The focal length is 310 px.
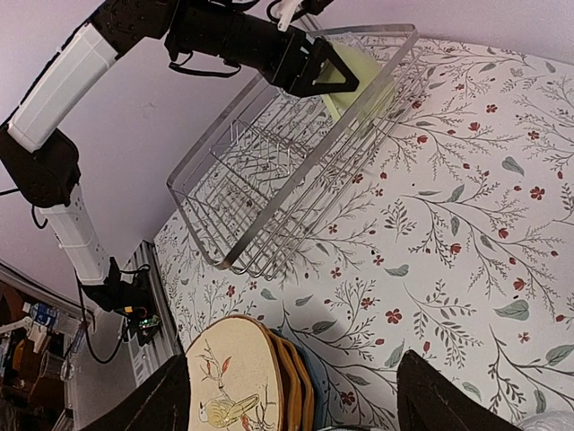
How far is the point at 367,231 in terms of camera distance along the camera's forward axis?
14.16 inches

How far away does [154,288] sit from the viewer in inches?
23.17

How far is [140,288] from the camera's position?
1.932 feet

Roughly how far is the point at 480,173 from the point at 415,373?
299 mm

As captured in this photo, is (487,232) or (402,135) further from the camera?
(402,135)

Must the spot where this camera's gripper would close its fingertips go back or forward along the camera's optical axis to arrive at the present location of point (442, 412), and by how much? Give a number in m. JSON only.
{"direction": "back", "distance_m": 0.035}

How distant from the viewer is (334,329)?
31.7cm

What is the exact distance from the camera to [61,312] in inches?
29.34

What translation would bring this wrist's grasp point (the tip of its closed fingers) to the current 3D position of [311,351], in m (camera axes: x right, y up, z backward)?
(0.025, -0.102, -0.226)

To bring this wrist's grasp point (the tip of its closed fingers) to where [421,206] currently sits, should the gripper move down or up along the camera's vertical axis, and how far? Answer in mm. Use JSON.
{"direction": "up", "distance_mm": 61}

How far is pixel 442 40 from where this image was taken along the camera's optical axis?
0.447 meters

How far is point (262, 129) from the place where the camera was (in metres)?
0.655

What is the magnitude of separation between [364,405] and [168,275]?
46.9cm

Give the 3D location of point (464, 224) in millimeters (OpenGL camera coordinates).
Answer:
(184, -12, -284)

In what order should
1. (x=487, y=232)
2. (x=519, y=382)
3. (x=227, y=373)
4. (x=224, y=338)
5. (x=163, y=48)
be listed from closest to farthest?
(x=519, y=382)
(x=487, y=232)
(x=227, y=373)
(x=224, y=338)
(x=163, y=48)

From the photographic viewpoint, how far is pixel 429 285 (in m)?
0.278

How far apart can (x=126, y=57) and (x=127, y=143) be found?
203 mm

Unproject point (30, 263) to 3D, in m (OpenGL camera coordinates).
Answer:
(-0.699, -0.134, -0.615)

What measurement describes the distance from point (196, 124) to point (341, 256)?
525 millimetres

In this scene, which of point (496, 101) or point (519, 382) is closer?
point (519, 382)

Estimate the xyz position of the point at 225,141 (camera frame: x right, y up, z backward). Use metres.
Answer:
(-0.157, 0.181, -0.743)

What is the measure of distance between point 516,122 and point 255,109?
60.0cm

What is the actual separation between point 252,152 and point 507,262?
514 mm

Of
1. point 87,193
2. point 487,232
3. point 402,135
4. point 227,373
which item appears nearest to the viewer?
point 487,232

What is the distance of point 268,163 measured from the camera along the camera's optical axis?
0.566 meters

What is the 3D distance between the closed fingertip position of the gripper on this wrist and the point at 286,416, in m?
0.172

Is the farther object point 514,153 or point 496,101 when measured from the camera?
point 496,101
